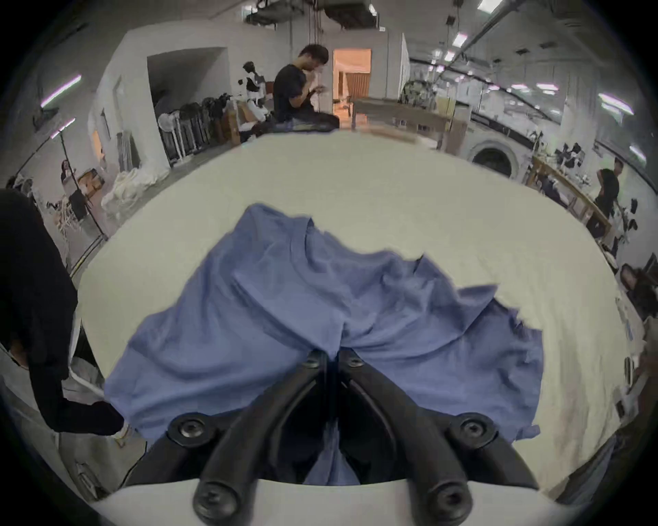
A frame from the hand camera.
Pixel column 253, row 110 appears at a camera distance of 2.539 m.
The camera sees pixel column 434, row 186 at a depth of 0.427 m.
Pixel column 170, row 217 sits 0.311 m from the camera.
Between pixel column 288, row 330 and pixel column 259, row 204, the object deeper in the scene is pixel column 259, row 204.
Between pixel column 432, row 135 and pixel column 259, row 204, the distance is 1.762 m.
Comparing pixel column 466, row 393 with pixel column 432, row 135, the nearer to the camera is pixel column 466, row 393.
